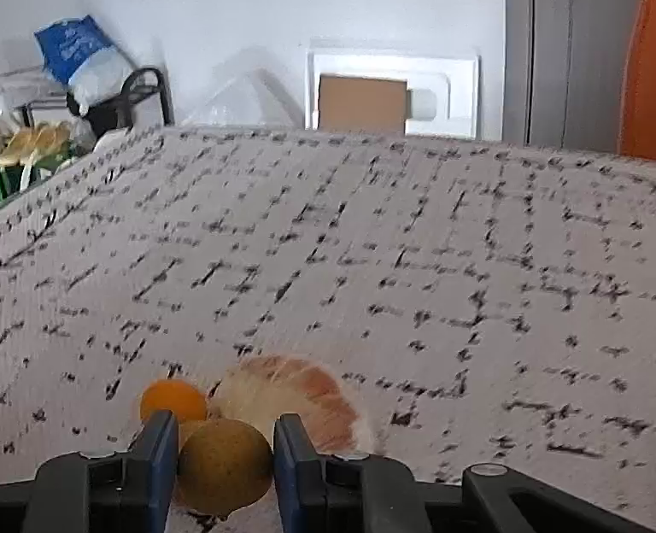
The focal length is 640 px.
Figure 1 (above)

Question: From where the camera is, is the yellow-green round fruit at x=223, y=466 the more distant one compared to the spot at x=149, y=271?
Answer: No.

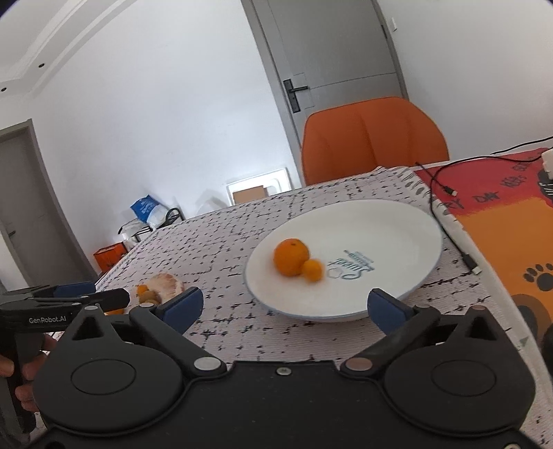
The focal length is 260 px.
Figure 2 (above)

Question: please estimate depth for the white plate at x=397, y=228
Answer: 27.8 centimetres, roughly.

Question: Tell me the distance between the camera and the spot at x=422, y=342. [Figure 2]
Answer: About 6.8 centimetres from the camera.

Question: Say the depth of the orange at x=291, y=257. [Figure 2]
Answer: Somewhere near 27.4 centimetres.

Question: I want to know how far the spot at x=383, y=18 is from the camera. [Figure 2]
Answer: 119.0 centimetres or so.

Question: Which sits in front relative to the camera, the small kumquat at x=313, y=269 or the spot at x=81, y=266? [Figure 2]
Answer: The small kumquat at x=313, y=269 is nearer the lens.

